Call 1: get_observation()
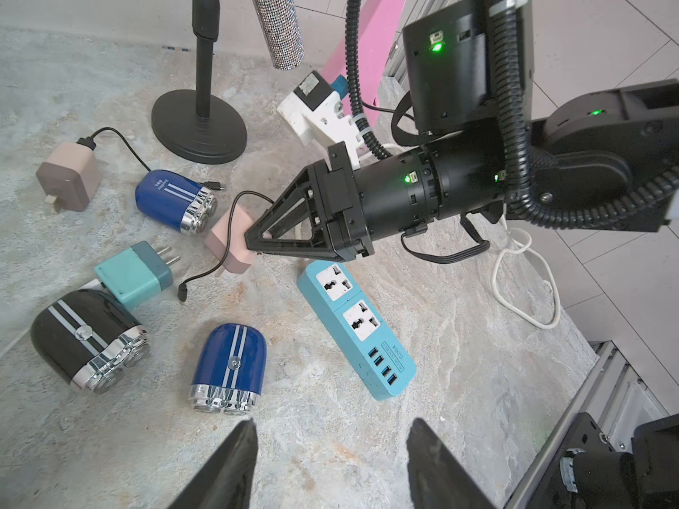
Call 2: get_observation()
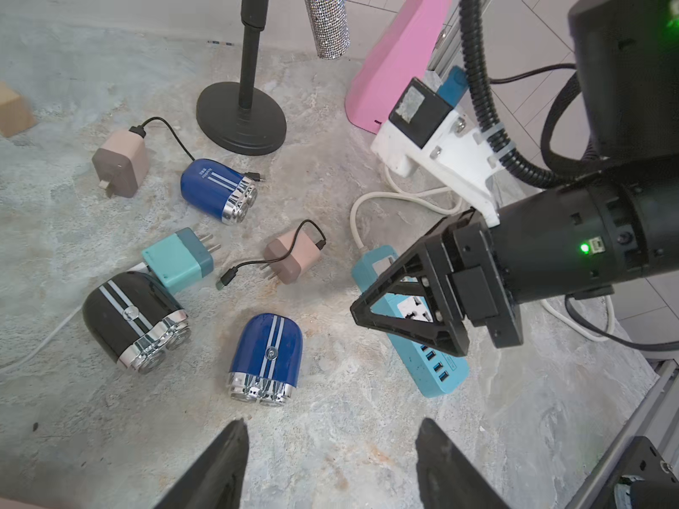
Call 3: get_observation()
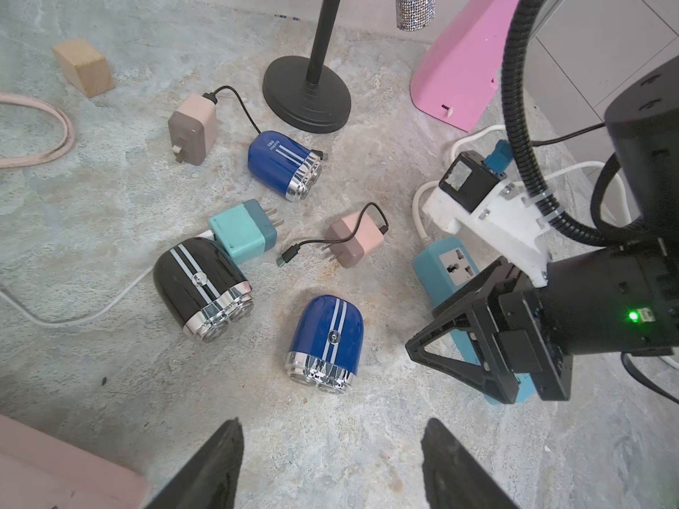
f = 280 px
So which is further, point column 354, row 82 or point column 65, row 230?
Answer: Point column 354, row 82
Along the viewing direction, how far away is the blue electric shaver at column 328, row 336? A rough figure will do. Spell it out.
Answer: Twenty-two centimetres
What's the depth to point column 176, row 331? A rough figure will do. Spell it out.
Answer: Twenty-one centimetres
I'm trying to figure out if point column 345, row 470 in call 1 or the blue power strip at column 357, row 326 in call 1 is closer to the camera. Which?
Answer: Point column 345, row 470 in call 1
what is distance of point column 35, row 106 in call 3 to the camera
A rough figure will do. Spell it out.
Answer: Twenty-four centimetres
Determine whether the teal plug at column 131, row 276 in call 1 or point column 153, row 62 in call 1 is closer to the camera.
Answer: The teal plug at column 131, row 276 in call 1
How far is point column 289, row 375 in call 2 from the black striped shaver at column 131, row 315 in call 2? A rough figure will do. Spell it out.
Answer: Thirteen centimetres
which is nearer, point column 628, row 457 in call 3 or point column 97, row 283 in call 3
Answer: Point column 97, row 283 in call 3
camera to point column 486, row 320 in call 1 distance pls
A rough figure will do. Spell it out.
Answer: Forty-three centimetres
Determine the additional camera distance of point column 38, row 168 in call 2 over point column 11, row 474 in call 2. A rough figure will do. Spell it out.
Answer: Nine centimetres
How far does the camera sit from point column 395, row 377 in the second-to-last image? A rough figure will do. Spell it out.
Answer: Twenty-nine centimetres
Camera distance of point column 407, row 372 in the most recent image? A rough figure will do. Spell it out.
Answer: Twenty-six centimetres
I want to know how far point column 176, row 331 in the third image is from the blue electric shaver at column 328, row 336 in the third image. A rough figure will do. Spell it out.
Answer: Eleven centimetres
